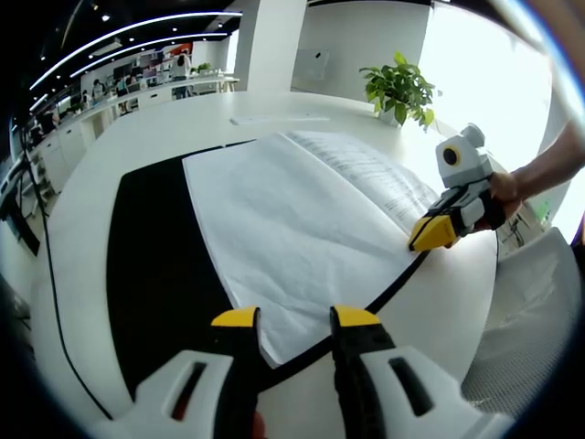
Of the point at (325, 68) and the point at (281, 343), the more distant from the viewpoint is the point at (325, 68).
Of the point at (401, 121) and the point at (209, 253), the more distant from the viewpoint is the point at (401, 121).
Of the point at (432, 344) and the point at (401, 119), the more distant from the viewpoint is the point at (401, 119).
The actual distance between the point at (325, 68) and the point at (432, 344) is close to 351.0 cm.
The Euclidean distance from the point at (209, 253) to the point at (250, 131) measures 30.5 cm.
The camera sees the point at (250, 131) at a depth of 36.7 cm.
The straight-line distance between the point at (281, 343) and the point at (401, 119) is 86.7 cm.
